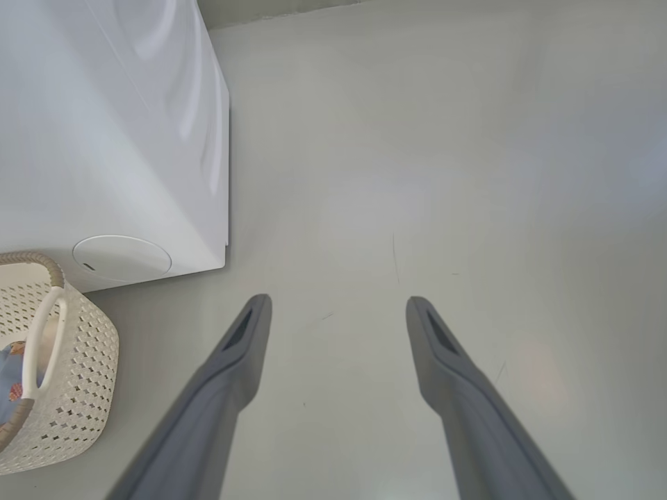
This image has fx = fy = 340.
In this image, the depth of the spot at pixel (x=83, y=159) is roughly 11.4 inches.
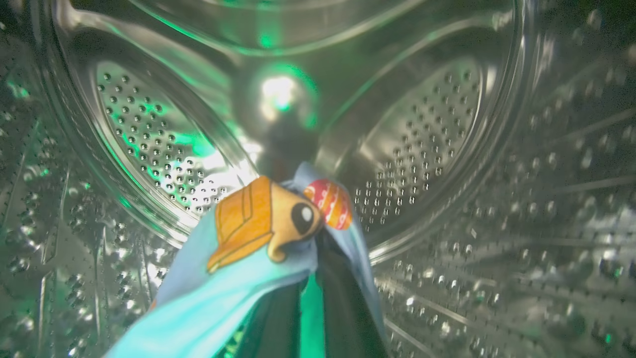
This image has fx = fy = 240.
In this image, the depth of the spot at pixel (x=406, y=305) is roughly 9.7 inches.
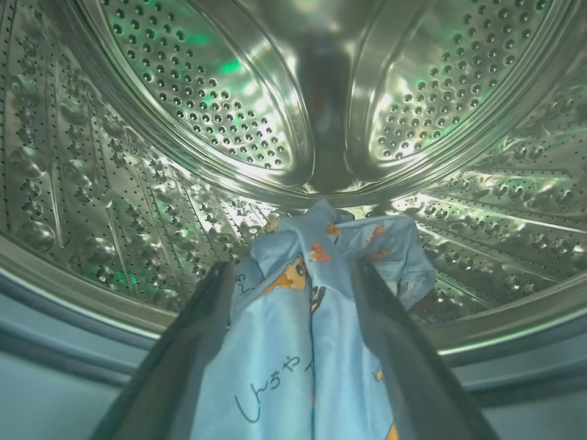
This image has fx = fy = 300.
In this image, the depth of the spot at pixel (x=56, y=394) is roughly 5.7 inches.
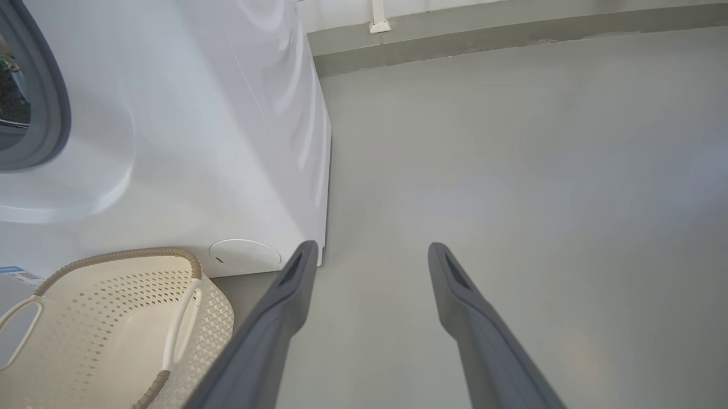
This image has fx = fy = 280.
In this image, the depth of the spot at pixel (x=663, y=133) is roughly 22.3 inches.
